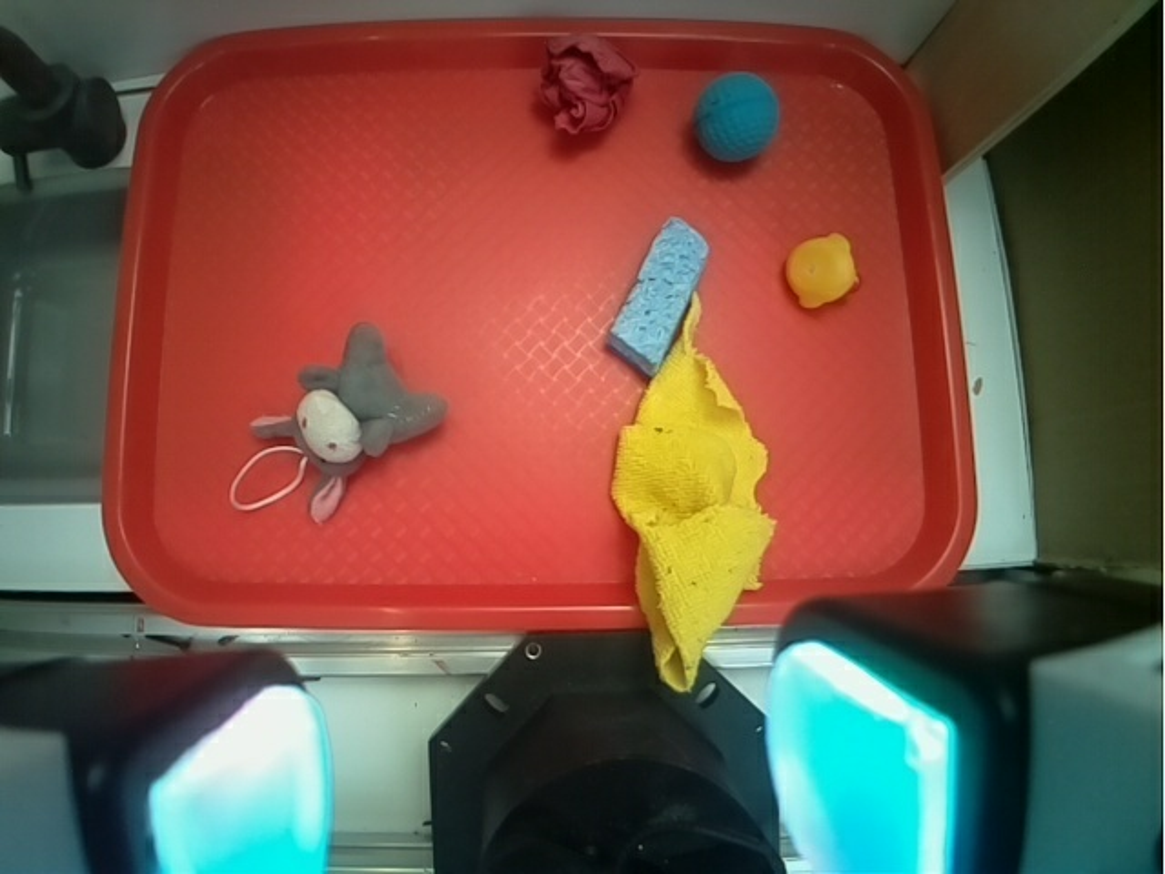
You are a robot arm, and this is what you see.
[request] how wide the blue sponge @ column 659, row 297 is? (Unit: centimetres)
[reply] Just about 2.6 cm.
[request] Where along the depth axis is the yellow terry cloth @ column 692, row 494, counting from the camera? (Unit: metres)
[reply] That's 0.253 m.
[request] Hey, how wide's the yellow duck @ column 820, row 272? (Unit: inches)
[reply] 1.3 in
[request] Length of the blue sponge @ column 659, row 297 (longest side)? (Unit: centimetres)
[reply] close to 6.8 cm
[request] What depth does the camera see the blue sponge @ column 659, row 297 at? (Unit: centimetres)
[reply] Around 27.2 cm.
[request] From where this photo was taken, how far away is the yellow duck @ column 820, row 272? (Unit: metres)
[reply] Its depth is about 0.283 m.
